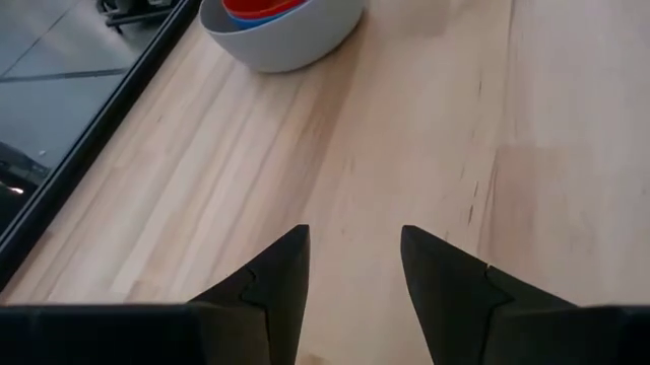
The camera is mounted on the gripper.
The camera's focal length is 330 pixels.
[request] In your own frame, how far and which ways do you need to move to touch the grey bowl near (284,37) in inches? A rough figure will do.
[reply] left by 2in, up by 3in and forward by 8in
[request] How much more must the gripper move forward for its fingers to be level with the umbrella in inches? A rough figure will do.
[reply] no umbrella in this image
